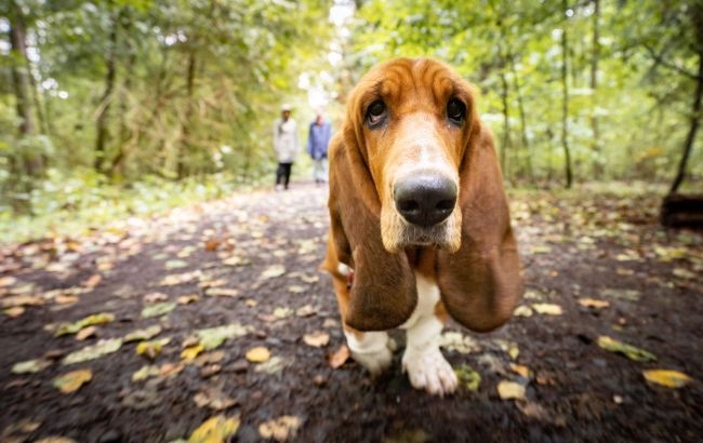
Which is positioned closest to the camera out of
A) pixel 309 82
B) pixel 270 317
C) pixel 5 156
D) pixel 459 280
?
pixel 459 280

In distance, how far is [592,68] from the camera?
9.16 metres

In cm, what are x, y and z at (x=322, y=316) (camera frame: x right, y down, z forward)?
(-19, 62, 242)

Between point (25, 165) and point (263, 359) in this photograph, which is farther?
point (25, 165)

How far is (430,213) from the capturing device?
3.36 ft

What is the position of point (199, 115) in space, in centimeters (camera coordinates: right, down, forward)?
(-347, -243, 837)

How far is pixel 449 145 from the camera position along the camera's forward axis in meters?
1.25

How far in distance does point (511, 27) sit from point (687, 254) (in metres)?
3.17

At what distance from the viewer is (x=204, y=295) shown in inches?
108

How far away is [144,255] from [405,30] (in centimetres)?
371

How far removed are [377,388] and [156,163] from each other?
830cm

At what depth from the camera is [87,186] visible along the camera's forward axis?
6371mm

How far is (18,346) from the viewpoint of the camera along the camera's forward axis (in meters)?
2.01

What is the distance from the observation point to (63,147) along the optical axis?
9.29 m

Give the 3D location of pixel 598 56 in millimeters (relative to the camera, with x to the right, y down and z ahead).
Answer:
(3709, -2476, 5504)

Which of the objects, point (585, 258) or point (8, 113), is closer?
point (585, 258)

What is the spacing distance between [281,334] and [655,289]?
270 centimetres

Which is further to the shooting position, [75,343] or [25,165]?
[25,165]

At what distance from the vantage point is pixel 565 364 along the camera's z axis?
184cm

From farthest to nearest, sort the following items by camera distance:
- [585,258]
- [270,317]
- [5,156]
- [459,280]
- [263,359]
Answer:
[5,156]
[585,258]
[270,317]
[263,359]
[459,280]

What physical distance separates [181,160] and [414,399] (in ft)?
28.0

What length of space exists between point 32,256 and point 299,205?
12.2 ft

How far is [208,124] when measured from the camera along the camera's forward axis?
876 centimetres
